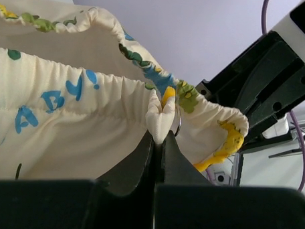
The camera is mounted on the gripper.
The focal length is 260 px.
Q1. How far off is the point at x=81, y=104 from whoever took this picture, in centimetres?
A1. 16.8 cm

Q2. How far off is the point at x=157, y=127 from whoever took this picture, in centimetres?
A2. 12.7 cm

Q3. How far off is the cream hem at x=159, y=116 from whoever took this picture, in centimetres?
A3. 13.0 cm

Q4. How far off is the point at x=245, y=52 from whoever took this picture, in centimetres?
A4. 23.3 cm

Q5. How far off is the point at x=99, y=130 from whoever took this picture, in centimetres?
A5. 17.4 cm

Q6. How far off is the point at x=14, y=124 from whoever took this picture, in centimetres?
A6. 16.6 cm

